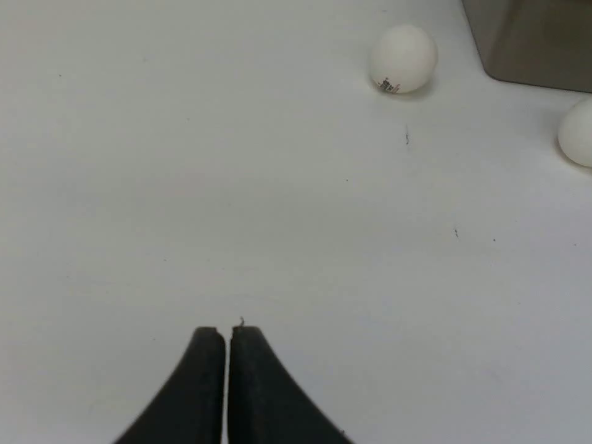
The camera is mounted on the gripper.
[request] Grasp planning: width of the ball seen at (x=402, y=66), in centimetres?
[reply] ~3.8 centimetres.
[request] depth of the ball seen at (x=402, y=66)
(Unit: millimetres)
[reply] ~324 millimetres.
